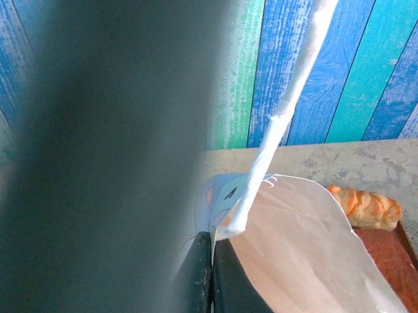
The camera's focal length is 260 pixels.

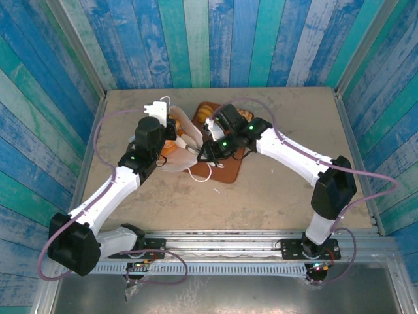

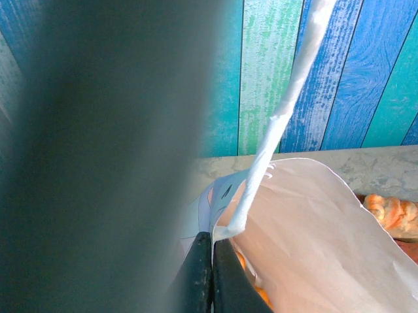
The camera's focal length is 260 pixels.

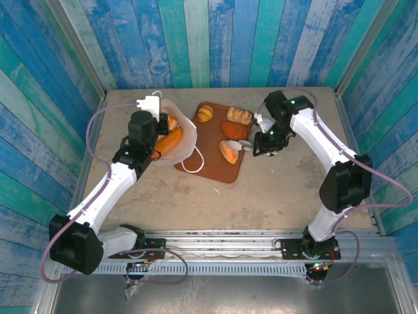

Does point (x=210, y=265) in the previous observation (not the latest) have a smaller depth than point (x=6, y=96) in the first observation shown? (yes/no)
Yes
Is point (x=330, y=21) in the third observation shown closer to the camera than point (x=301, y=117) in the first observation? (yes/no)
Yes
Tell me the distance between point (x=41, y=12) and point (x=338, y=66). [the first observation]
52 centimeters
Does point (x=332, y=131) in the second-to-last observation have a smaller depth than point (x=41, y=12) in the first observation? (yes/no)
No
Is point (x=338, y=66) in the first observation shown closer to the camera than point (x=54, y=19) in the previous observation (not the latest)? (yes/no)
No
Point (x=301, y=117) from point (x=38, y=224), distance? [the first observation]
54 centimeters
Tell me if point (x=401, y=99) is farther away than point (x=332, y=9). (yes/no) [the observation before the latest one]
Yes
